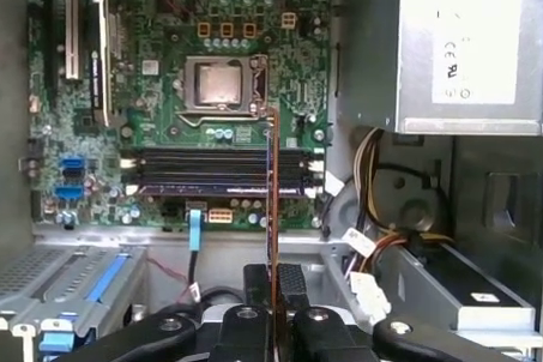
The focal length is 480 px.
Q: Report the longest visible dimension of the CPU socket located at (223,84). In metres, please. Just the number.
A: 0.066
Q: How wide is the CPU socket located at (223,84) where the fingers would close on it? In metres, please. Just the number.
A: 0.047
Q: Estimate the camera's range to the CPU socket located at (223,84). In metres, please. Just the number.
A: 0.379
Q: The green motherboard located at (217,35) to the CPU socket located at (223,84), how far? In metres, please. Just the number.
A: 0.040
